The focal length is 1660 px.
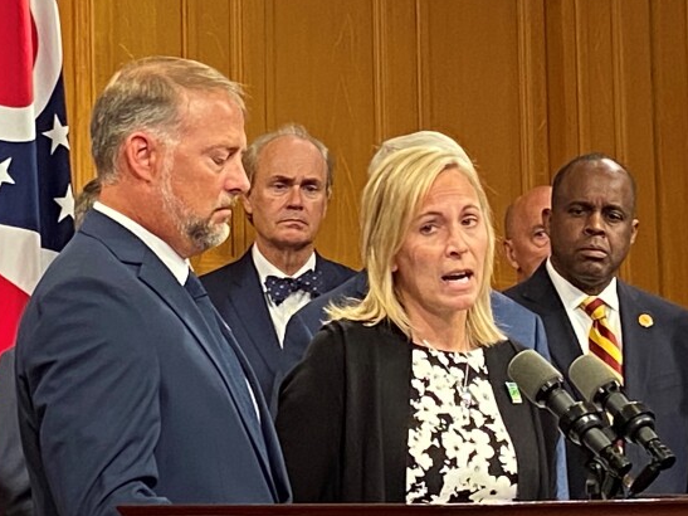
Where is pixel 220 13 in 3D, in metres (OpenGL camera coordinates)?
(-0.41, 0.82, -5.58)

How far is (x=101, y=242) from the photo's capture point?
2.64 meters

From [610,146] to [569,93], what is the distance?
11.2 inches

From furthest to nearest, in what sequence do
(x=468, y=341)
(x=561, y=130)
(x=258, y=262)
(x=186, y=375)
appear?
1. (x=561, y=130)
2. (x=258, y=262)
3. (x=468, y=341)
4. (x=186, y=375)

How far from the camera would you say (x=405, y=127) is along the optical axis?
19.9 feet

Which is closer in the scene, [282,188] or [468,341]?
[468,341]

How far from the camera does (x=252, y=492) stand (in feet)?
8.38

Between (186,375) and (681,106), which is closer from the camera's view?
(186,375)

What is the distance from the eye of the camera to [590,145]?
6.45 meters

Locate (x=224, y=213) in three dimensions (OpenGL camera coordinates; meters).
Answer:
(-0.20, 0.07, -2.74)

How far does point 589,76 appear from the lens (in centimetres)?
648

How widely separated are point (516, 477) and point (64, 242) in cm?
216

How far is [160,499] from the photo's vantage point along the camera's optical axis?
93.7 inches

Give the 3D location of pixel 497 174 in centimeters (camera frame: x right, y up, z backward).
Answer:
(58, 32, -629)

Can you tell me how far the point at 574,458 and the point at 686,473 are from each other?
0.49 meters

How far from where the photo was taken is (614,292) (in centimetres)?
449

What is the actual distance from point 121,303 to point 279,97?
3297mm

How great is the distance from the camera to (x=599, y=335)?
4403mm

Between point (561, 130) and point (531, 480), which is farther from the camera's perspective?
point (561, 130)

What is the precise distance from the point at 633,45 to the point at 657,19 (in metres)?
0.16

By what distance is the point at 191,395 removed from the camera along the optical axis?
252 centimetres

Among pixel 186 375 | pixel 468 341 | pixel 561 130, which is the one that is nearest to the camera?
pixel 186 375

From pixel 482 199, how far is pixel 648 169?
3551 millimetres
